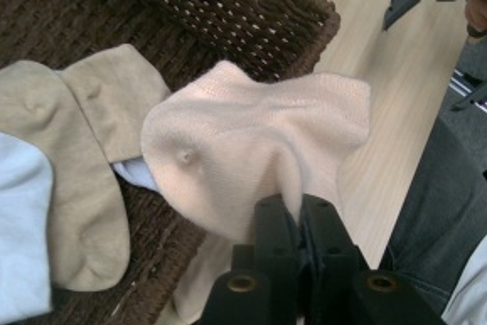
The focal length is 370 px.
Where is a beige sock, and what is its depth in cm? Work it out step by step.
Location: (21, 101)
Edges: (5, 68), (110, 284)
Size in the image = sqrt((110 - 5)^2 + (284 - 68)^2) = 240 px
Real size: about 16.3 cm
Distance = focal length * real size / size in the image = 370 * 16.3 / 240 = 25.1 cm
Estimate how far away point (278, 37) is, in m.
0.262
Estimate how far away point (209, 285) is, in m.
0.292
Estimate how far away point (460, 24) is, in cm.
43.2
